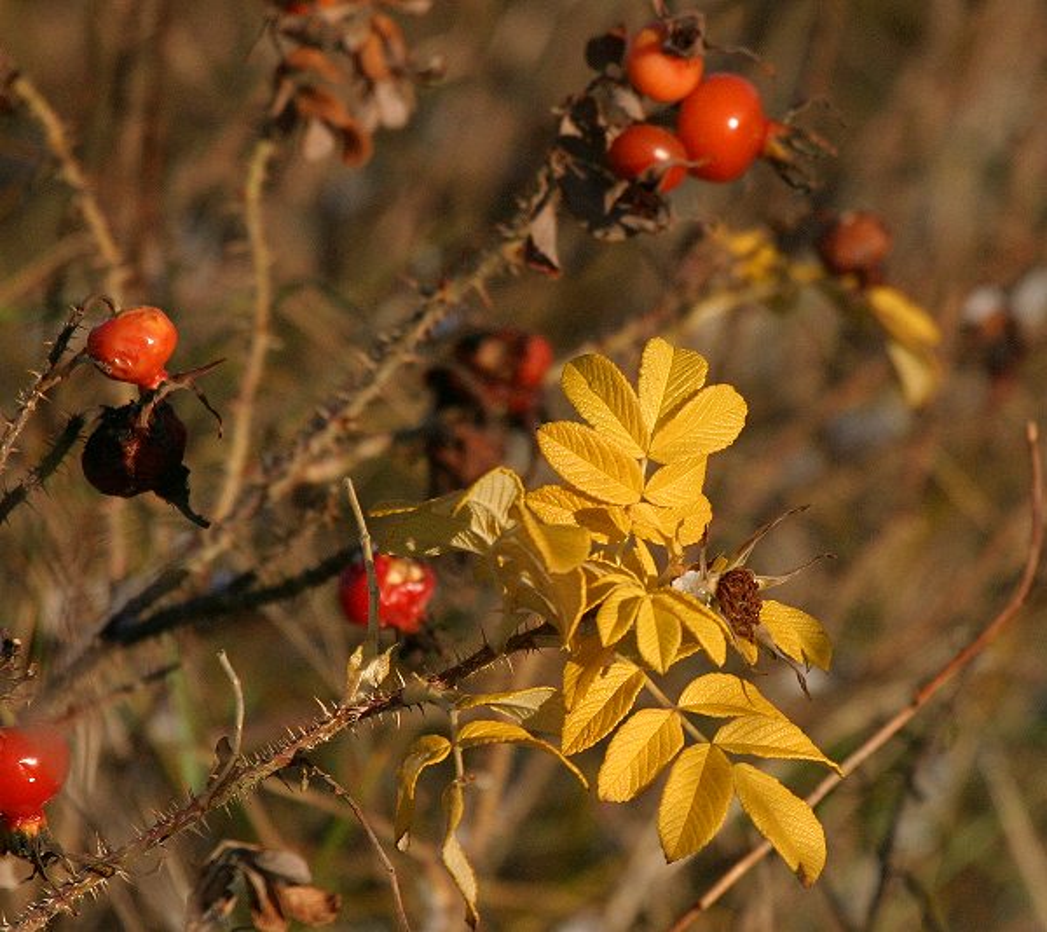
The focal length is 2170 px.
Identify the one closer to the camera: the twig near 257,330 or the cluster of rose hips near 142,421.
The cluster of rose hips
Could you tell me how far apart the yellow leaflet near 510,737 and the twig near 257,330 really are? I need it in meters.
Around 0.217 m
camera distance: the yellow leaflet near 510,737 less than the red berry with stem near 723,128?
Yes
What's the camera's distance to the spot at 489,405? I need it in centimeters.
Around 59.0 cm
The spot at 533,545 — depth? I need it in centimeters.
Around 39.9 cm
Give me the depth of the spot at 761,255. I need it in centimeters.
Around 62.3 cm
